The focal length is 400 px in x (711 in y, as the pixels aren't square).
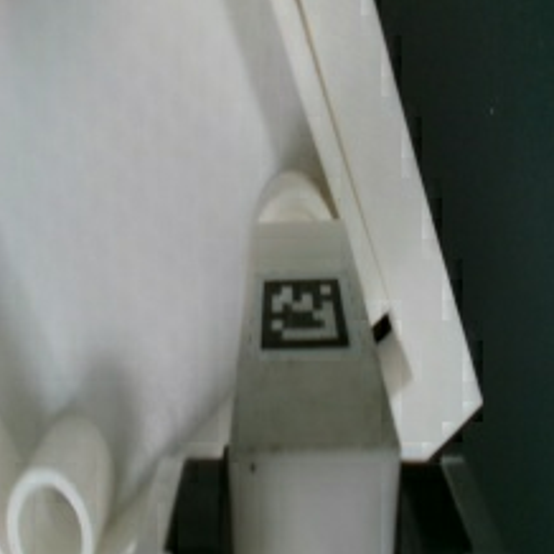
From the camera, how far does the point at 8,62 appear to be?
162 mm

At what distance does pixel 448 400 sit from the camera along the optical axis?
0.503ft

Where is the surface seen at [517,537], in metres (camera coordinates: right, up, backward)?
(0.117, -0.071, -0.194)

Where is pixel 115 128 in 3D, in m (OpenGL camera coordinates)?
(-0.066, 0.034, -0.165)

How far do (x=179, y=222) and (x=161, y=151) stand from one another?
0.059 feet

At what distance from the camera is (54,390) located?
182 millimetres

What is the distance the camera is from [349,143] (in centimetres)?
13.9

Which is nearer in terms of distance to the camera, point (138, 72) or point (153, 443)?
point (138, 72)

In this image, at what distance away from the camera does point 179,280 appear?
0.175 meters

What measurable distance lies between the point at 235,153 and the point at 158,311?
0.052 m

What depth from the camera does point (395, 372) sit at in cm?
15.2

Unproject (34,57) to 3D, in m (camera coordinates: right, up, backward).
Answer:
(-0.096, 0.049, -0.161)

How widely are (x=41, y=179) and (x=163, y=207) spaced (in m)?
0.050

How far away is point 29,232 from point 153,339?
0.057m

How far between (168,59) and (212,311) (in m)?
0.061

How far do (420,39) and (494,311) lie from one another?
0.075 meters

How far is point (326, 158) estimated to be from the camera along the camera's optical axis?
0.140 metres

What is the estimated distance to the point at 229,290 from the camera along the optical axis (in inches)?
6.90

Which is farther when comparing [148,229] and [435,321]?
[148,229]

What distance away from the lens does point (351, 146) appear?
13.9 cm
